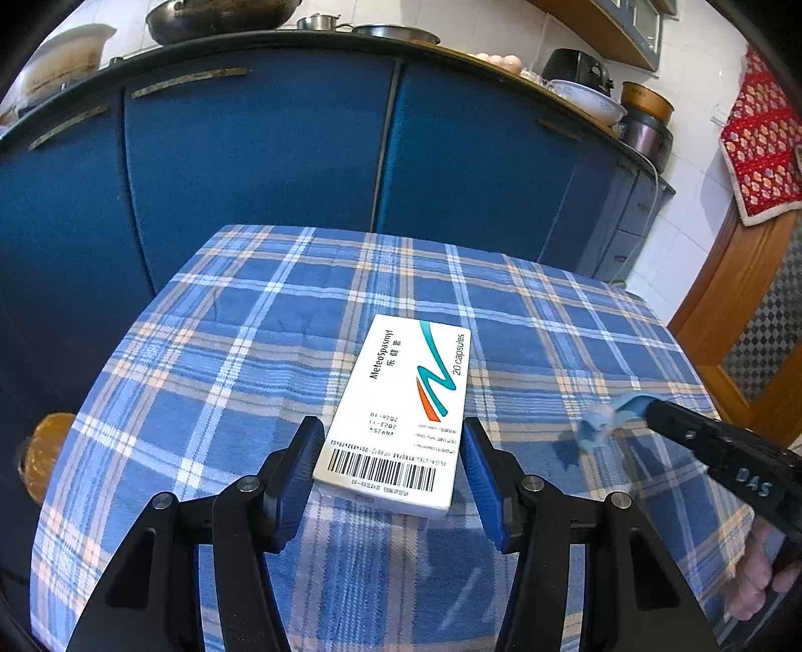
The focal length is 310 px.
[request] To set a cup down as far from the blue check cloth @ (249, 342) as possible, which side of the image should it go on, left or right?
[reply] right
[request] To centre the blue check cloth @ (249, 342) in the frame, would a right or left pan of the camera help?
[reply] left
